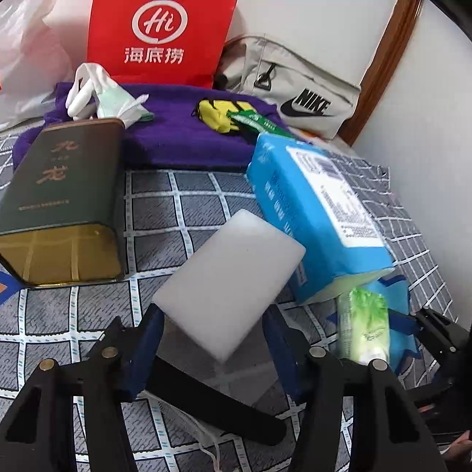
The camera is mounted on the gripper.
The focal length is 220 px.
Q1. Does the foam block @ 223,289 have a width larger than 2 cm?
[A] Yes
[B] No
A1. A

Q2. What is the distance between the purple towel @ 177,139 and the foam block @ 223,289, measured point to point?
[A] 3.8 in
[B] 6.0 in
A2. B

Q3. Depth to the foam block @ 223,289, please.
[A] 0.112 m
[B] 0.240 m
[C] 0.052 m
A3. A

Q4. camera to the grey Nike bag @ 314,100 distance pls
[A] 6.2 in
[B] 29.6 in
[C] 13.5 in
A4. C

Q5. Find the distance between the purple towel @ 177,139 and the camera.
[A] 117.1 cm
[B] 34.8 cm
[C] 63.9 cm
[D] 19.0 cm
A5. D

